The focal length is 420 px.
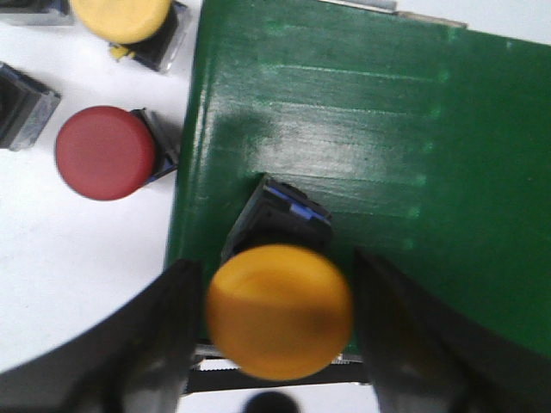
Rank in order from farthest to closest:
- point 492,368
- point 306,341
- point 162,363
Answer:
point 306,341
point 162,363
point 492,368

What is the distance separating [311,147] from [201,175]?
4.8cm

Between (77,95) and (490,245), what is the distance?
225 millimetres

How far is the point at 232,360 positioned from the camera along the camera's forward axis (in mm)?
115

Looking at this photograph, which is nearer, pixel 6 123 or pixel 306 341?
pixel 306 341

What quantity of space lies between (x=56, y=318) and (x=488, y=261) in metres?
0.236

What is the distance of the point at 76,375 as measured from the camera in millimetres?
65

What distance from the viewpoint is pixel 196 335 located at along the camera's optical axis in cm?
11.8

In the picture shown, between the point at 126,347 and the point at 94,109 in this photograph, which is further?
the point at 94,109

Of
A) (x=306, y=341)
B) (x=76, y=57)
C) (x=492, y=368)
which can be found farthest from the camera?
(x=76, y=57)

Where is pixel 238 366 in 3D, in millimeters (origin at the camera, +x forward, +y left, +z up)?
(115, 10, -48)

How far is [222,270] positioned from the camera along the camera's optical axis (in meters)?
0.118

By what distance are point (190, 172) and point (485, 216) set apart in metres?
0.131

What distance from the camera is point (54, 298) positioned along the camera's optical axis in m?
0.248

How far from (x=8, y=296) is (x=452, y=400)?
0.834 feet

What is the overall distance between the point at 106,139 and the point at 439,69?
5.51 inches

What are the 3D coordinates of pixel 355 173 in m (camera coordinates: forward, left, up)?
(0.183, -0.034, 0.006)

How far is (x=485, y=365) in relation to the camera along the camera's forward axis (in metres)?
0.069

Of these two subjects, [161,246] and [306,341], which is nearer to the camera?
[306,341]

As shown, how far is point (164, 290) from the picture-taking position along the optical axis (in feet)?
0.325

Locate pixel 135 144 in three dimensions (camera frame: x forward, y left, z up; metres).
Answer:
(0.168, 0.056, 0.017)

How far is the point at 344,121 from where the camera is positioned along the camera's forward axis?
7.07 inches

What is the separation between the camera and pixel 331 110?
17.9 cm
